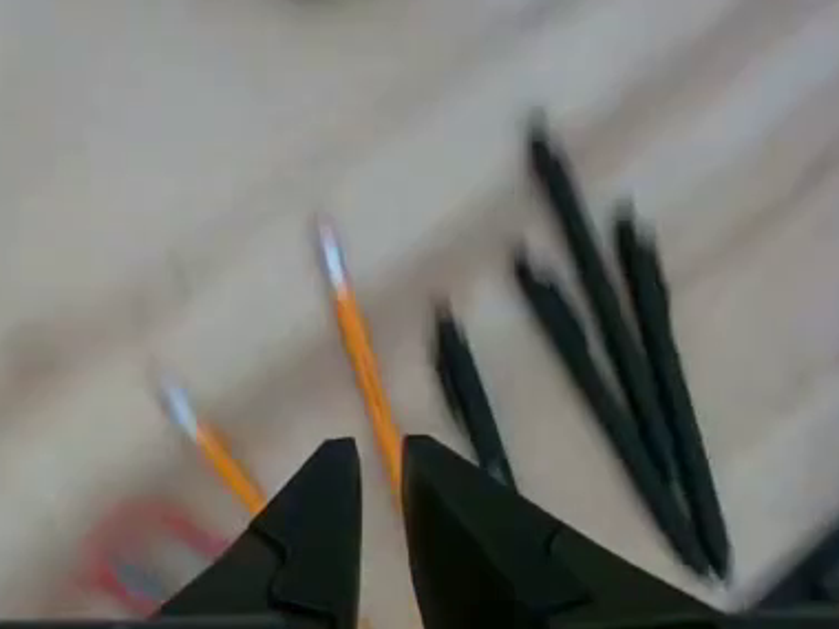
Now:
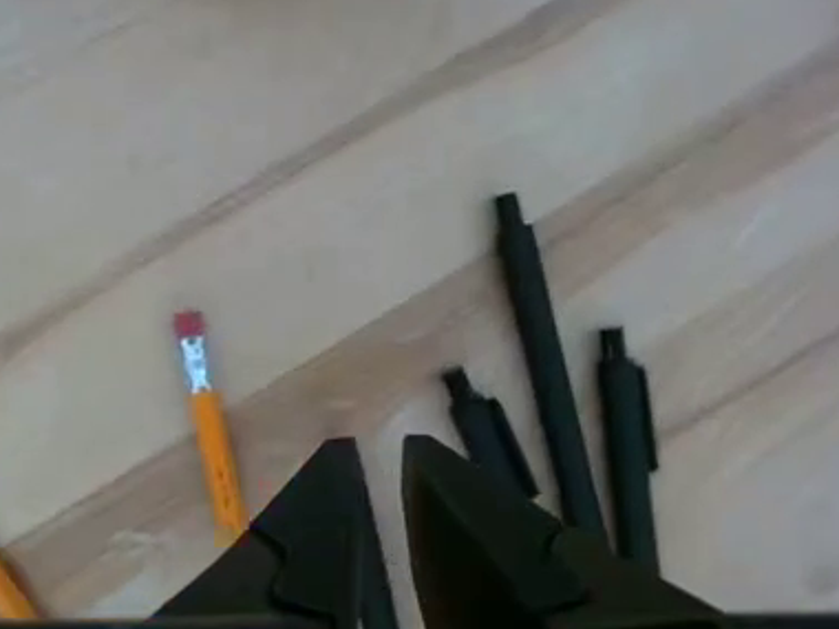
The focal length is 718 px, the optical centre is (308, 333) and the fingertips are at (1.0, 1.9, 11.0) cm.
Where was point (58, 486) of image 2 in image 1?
[244, 365]
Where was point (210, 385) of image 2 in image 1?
[344, 274]
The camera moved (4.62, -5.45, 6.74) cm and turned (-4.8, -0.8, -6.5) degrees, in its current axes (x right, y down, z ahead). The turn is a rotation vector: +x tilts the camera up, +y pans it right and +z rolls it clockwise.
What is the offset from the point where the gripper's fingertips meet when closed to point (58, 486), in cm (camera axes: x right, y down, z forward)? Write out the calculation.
Same point in image 1: (244, 365)
Lens distortion: small
Without the rotation = (244, 365) rotated by (4.8, 0.8, 6.5) degrees = (254, 298)
Disparity in x = 254 - 58 = 196 px
Pixels from centre = 254 - 308 = -54 px
Depth = (focal length × move right - pixels from centre × move ahead) / disparity = (718 × 4.62 - (-54) × 6.74) / 196 = (3317.16 - (-363.96)) / 196 = 3681.12 / 196 = 18.8 cm
Right of the camera = (x - centre x) × depth / focal length = (58 - 308) × 18.8 / 718 = -6.5 cm
Down from the camera = (y - centre y) × depth / focal length = (486 - 333) × 18.8 / 718 = 4.0 cm
Offset = (right, down, depth) - fingertips = (-6.5, 4.0, 18.8) - (1.0, 1.9, 11.0) = (-7.5, 2.1, 7.8) cm
Would closing now pinch that exact spot? no
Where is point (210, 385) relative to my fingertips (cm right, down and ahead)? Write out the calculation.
Same point in image 1: (344, 274)
Lens distortion: small
Without the rotation = (344, 274) rotated by (4.8, 0.8, 6.5) degrees = (364, 218)
Disparity in y = 218 - 385 = -167 px
Pixels from centre = 218 - 333 = -115 px
Depth = (focal length × move down - pixels from centre × move ahead) / disparity = (718 × (-5.45) - (-115) × 6.74) / (-167) = (-3913.1 - (-775.1)) / (-167) = -3138 / (-167) = 18.8 cm
Right of the camera = (x - centre x) × depth / focal length = (210 - 308) × 18.8 / 718 = -2.6 cm
Down from the camera = (y - centre y) × depth / focal length = (385 - 333) × 18.8 / 718 = 1.4 cm
Offset = (right, down, depth) - fingertips = (-2.6, 1.4, 18.8) - (1.0, 1.9, 11.0) = (-3.6, -0.5, 7.8) cm
Would closing now pinch that exact spot? no
